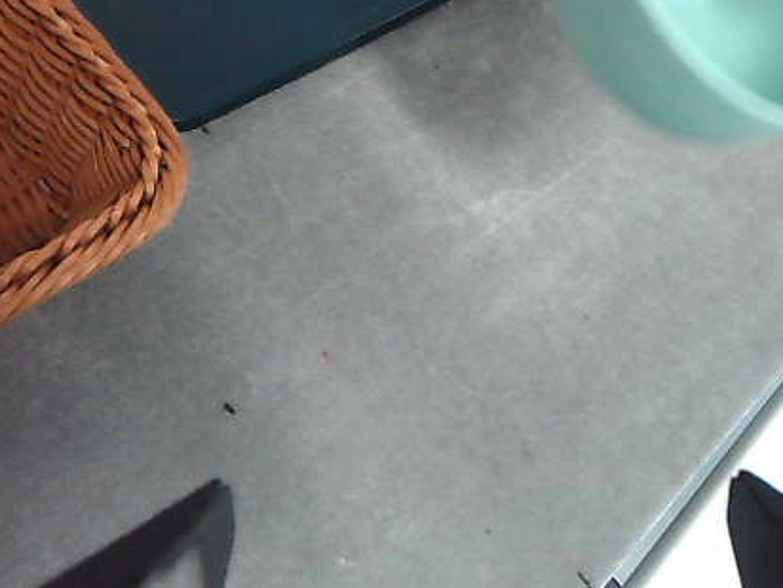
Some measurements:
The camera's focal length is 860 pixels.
Q1. What two moves in the plane normal to the approach direction would put the TCP in line with the basket at pixel column 16, row 158 (centimeters)? Just the number. Positive means right and up.
A1. -17.7, 0.4

Q2. How far past the fingertips, in the pointing direction, is the basket at pixel column 16, row 158 (centimeters)? Just the number.
A2. 21.8

